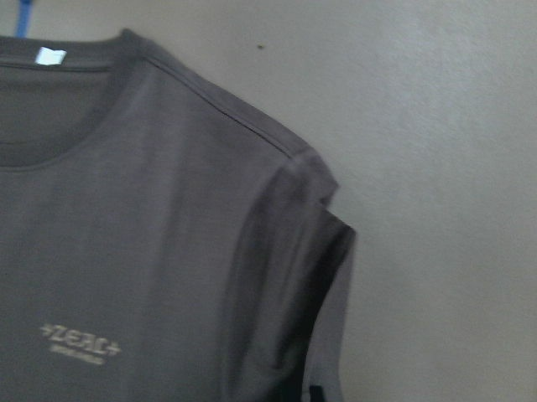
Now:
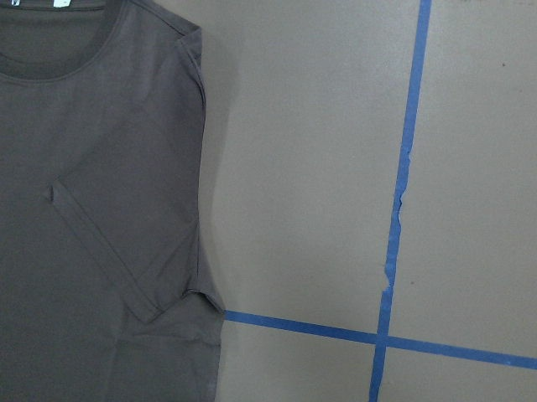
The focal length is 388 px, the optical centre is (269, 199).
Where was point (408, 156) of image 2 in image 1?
out of view
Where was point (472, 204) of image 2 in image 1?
out of view
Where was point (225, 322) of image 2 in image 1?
out of view
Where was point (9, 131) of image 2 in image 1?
out of view
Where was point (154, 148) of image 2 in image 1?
[168, 286]
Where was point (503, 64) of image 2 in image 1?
out of view
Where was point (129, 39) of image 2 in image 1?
[142, 117]
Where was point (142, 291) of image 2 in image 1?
out of view
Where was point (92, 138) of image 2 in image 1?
[73, 263]
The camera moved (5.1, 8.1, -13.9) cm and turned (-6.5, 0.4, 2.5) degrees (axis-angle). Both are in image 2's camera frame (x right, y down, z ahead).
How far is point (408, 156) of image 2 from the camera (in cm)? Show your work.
Same point in image 1: out of view, so can't triangulate
Depth ≈ 36.1 cm
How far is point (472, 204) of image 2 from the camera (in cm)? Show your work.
Same point in image 1: out of view, so can't triangulate
Depth ≈ 35.2 cm
